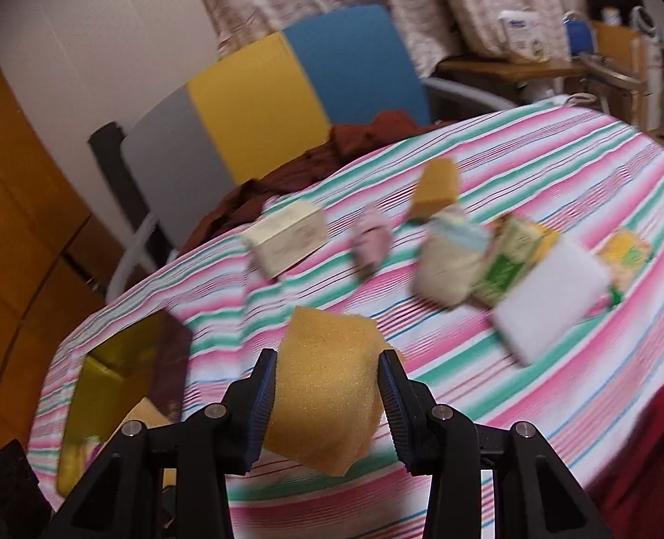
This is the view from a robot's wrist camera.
(1) Is the distance from the camera to the surface at <273, 91> greater than the distance to the surface at <363, 507>?
[a] No
[b] Yes
Solution: b
(2) Is the distance from the camera to the surface at <343, 510> greater than the distance to the surface at <418, 276>?
[a] Yes
[b] No
Solution: b
(3) Is the distance from the camera to the surface at <174, 341> greater than the distance to the surface at <214, 79>?
[a] No
[b] Yes
Solution: a
(4) Using depth, how far is the surface at <214, 79> from the surface at <351, 41>?
[a] 1798 millimeters
[b] 247 millimeters
[c] 928 millimeters
[d] 478 millimeters
Solution: d
(5) Estimate depth: the surface at <351, 41>.
[a] 2227 millimeters
[b] 1546 millimeters
[c] 746 millimeters
[d] 1074 millimeters
Solution: c
(6) I want to know how far the surface at <174, 341> is from the surface at <343, 510>.
[a] 263 millimeters
[b] 553 millimeters
Solution: a
